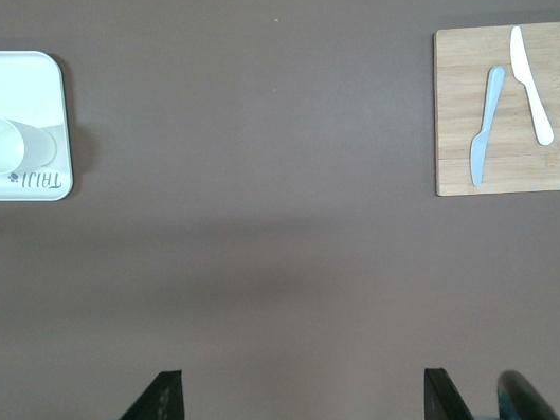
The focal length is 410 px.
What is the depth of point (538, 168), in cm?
61.6
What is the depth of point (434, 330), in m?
0.669
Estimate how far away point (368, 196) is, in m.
0.635
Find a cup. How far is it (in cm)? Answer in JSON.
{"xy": [11, 144], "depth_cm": 61.1}
